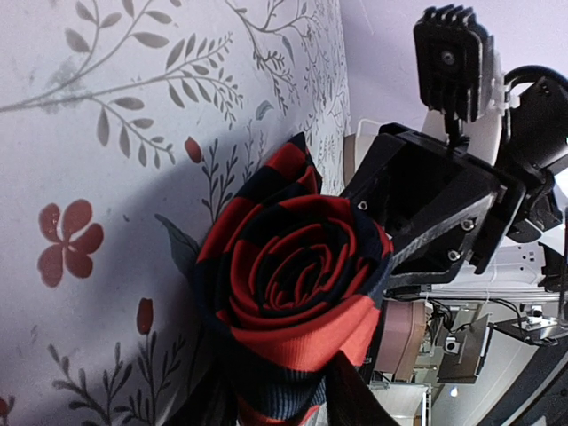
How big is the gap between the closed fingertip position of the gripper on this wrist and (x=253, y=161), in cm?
8.2

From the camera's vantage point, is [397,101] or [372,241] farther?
[397,101]

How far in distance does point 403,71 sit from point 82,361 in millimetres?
627

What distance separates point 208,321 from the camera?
70mm

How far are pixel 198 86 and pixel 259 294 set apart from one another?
0.065 meters

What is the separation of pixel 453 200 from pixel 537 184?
0.460 ft

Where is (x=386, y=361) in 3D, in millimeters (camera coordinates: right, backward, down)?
(320, -810, 467)

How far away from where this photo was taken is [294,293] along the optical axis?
0.083m

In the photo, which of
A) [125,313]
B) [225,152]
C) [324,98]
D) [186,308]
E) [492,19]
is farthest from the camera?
[492,19]

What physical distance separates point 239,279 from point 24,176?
0.061m

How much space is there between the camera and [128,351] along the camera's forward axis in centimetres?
6.1

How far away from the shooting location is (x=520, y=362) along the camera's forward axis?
2726mm

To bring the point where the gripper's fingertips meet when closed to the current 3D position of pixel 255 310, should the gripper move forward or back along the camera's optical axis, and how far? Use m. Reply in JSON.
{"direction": "back", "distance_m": 0.019}

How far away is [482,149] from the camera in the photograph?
0.477 ft

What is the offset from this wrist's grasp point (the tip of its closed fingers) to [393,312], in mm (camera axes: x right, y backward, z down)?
(303, -660, 230)

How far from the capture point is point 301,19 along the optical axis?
0.661 ft

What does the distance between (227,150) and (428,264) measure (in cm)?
11.7

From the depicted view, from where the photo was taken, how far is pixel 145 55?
6.4 cm

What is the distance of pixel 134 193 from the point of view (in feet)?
0.213

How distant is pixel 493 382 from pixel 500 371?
25.2 centimetres

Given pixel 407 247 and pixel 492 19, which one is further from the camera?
pixel 492 19

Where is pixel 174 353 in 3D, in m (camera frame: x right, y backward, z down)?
(-0.031, -0.078, 0.042)

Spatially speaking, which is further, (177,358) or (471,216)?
(471,216)

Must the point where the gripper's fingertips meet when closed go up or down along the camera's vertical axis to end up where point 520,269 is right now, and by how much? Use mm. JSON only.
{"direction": "down", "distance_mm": 45}

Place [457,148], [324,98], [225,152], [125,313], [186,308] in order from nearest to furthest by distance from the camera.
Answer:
[125,313] → [186,308] → [225,152] → [457,148] → [324,98]

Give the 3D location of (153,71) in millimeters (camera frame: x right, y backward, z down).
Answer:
(-33, -67, -35)

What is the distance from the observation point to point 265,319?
71mm
